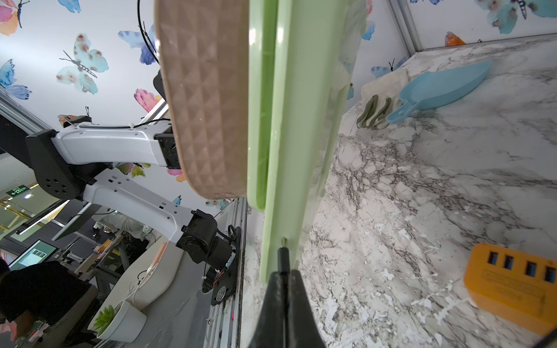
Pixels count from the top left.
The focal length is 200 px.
front-most of the spot at column 48, row 40, the spot at column 274, row 262: The spot at column 274, row 262
the spot at column 427, row 221-to-spot at column 249, row 274 depth gap: 6.7 in
measured distance the spot at column 361, row 210 to the spot at column 427, row 221: 3.9 in
nearest to cam (the spot at column 357, row 286|the spot at column 361, row 210): The spot at column 357, row 286
camera depth of the spot at column 299, row 27: 2.4 in
Distance (the spot at column 48, row 40, the spot at column 299, row 27): 33.5 in
distance between the spot at column 249, row 274 and the spot at column 357, row 286: 9.8 in
